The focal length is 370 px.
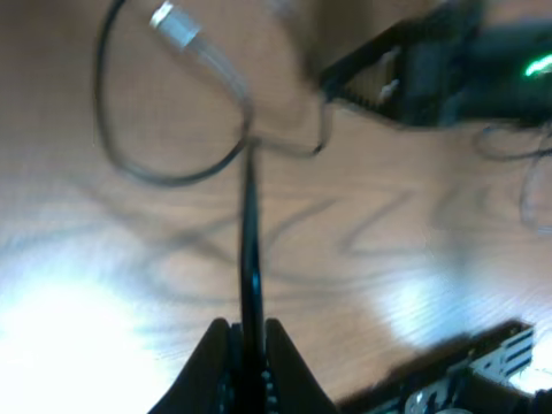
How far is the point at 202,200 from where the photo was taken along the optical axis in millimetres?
266

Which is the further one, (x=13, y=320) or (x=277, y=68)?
(x=277, y=68)

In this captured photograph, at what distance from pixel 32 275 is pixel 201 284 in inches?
4.33

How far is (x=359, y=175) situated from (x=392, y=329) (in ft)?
0.573

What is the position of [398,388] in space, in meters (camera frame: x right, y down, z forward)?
(0.129, 0.192, 0.404)

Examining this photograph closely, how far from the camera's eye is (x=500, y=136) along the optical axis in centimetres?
50.5

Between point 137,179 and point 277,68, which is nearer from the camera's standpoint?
point 137,179

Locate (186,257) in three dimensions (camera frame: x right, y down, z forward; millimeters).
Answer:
(-64, 36, 262)

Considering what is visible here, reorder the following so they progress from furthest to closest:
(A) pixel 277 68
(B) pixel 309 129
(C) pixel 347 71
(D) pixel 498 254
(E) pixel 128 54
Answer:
1. (D) pixel 498 254
2. (B) pixel 309 129
3. (A) pixel 277 68
4. (C) pixel 347 71
5. (E) pixel 128 54

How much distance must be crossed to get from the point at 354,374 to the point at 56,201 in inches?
12.48

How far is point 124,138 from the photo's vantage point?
0.231 m

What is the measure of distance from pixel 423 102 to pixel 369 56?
0.055 m

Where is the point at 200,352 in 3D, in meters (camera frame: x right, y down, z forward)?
(-0.015, 0.029, 0.073)

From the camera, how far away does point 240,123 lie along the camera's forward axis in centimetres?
27.9

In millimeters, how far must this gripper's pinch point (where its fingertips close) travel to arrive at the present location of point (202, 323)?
193

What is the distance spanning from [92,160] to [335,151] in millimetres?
203

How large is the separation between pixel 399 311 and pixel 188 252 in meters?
0.258

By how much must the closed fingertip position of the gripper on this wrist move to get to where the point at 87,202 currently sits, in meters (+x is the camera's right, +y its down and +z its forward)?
(-0.107, -0.036, 0.126)

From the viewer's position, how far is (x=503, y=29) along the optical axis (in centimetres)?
20.2

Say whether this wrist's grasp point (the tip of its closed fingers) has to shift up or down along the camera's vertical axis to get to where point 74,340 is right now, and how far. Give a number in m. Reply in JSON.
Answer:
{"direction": "down", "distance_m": 0.050}

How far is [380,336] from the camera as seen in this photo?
397mm

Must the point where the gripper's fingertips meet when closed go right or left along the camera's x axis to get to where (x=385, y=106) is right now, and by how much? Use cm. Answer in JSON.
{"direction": "right", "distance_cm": 7.4}

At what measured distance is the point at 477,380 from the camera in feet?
1.410

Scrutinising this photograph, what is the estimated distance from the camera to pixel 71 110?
21.1 cm

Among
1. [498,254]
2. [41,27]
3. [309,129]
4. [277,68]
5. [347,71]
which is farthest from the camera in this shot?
[498,254]

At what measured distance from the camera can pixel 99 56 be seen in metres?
0.218

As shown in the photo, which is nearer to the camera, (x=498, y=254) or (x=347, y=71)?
(x=347, y=71)
